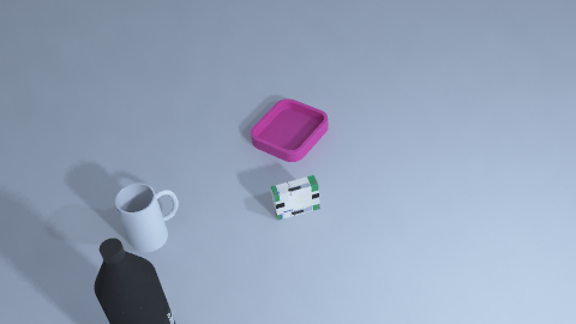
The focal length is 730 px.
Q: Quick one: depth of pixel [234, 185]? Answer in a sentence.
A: I'd say 1.42 m.
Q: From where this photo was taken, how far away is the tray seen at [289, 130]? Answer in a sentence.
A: It's roughly 1.51 m from the lens.
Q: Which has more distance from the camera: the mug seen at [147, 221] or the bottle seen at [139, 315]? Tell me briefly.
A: Farther: the mug
